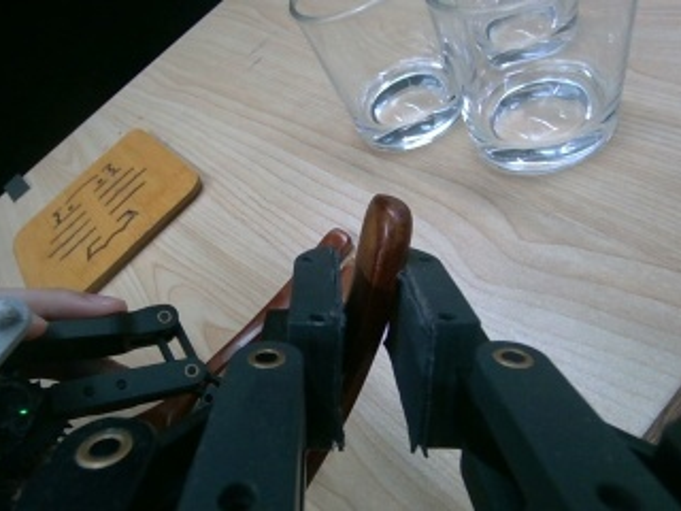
### In this picture, how far from the camera is the spot at pixel (396,314)? (in cm)
9.2

### How far is the spot at pixel (396,314) to the spot at pixel (552,348)? (in cm)
9.9

### Does the camera see the spot at pixel (275,352) from a shorter distance than the spot at pixel (552,348)?
Yes

### Depth to the spot at pixel (558,241), please. (in cm)
18.7

### How far is the spot at pixel (486,386) from where the picture was taken? (in cm)
6.6

### In terms of distance to the camera, which is greater: the spot at pixel (464,386) or the spot at pixel (137,382)?
spot at pixel (137,382)

